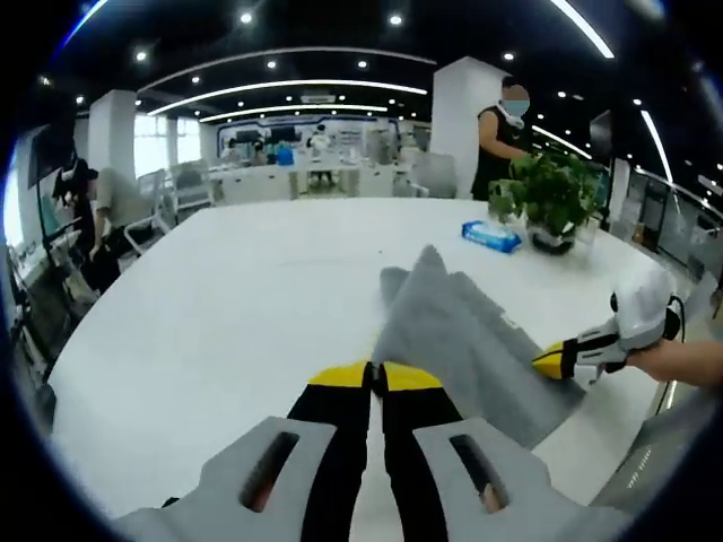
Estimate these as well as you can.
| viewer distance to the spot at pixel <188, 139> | 3.60 meters |
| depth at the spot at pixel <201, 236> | 0.59 meters |
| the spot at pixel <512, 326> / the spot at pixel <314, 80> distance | 4.93 meters |
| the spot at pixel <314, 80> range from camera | 3.48 meters |
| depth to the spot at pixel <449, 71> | 2.64 meters |
